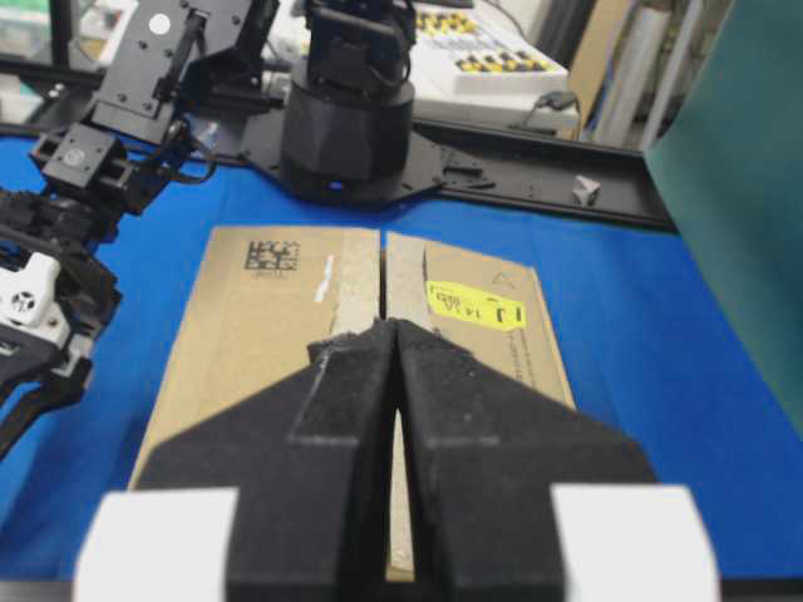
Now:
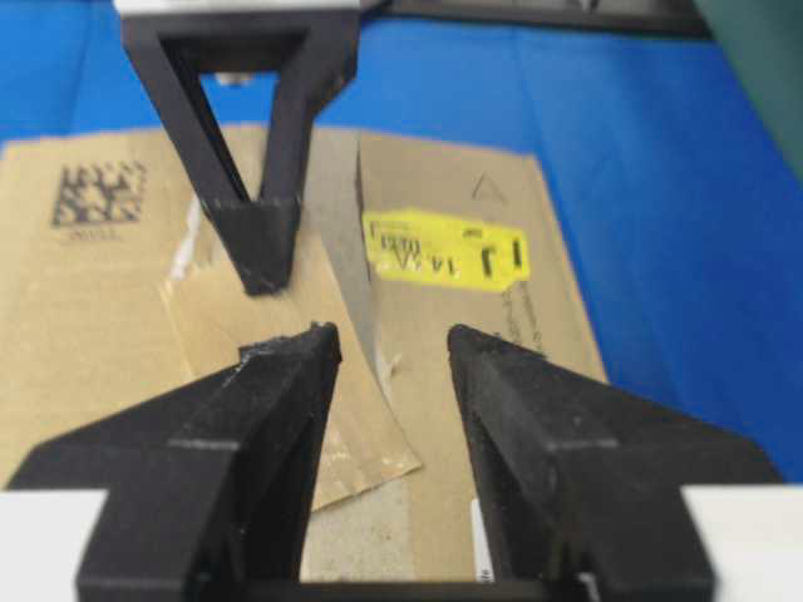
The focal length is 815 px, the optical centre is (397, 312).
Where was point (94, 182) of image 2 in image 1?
[269, 249]
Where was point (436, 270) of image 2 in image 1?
[468, 314]
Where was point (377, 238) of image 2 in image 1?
[434, 294]
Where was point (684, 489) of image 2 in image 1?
on the gripper
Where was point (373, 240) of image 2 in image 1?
[432, 294]
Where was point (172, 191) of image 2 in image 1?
[315, 257]
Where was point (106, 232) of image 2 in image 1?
[276, 274]
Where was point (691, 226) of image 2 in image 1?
[650, 348]
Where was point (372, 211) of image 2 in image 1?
[432, 280]
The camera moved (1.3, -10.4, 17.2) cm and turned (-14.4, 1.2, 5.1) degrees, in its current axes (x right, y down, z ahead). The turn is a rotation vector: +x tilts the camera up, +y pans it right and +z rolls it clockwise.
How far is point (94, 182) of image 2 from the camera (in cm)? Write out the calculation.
Same point in image 1: (269, 249)
Lens distortion: small
With the camera's turn undone = (269, 249) rotated by (14.4, -1.2, -5.1) degrees = (229, 47)
Parallax in x = 229 - 94 = 135 px
Pixels from centre = 229 - 397 = -168 px
Depth = (focal length * move right - pixels from centre * move ahead) / parallax = (815 * 1.3 - (-168) * 17.2) / 135 = (1059.5 - (-2889.6)) / 135 = 3949.1 / 135 = 29.3 cm
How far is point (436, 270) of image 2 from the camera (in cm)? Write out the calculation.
Same point in image 1: (468, 314)
Lens distortion: small
With the camera's turn undone = (468, 314) rotated by (14.4, -1.2, -5.1) degrees = (443, 99)
Parallax in y = 99 - 270 = -171 px
Pixels from centre = 99 - 312 = -213 px
Depth = (focal length * move down - pixels from centre * move ahead) / parallax = (815 * (-10.4) - (-213) * 17.2) / (-171) = (-8476 - (-3663.6)) / (-171) = -4812.4 / (-171) = 28.1 cm
